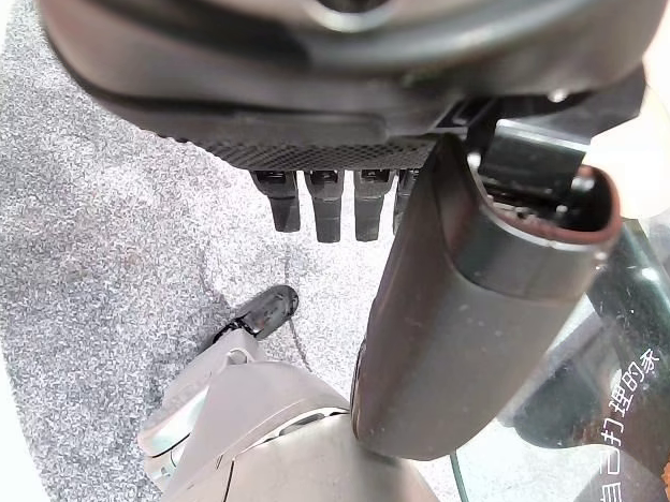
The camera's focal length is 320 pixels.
The z-distance from the camera to the surface at <430, 135> is 7.2 centimetres.
The z-distance from the camera to the surface at <171, 230> is 58.6 centimetres.
The z-distance from the camera to the surface at <221, 451> is 14.3 centimetres.
The z-distance from the camera to the surface at <510, 240> is 4.7 centimetres.
The z-distance from the camera to the surface at <287, 292> is 58.5 centimetres.
The z-distance from the camera to the surface at <139, 397> is 51.7 centimetres.
